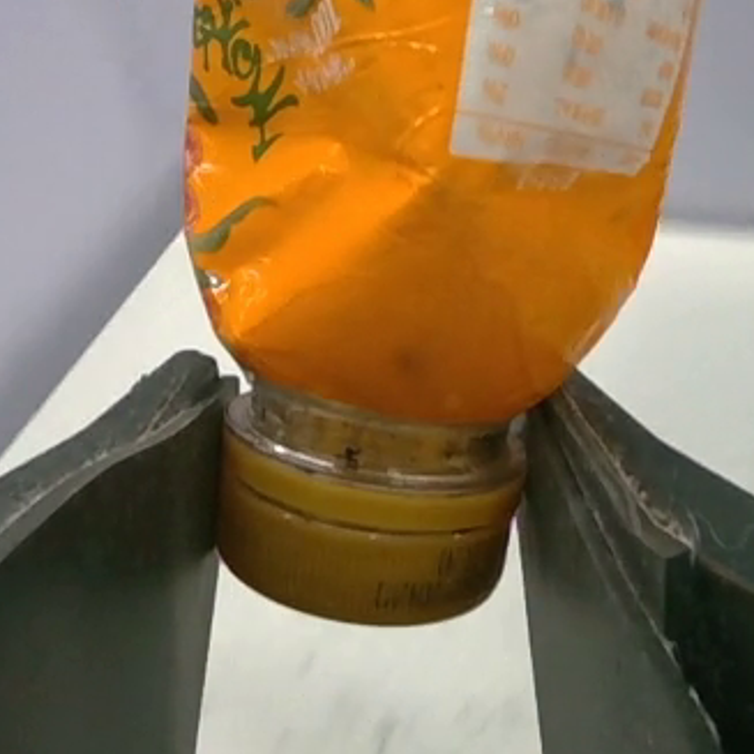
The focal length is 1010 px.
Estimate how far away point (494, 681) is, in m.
0.569
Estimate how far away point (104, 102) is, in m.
0.949
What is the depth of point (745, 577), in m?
0.067
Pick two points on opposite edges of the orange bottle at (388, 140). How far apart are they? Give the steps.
Actual size ≈ 5.6 cm
Endpoints: (190, 118), (665, 173)
Size in the image = √((665 - 190)² + (173 - 118)²) = 478 px
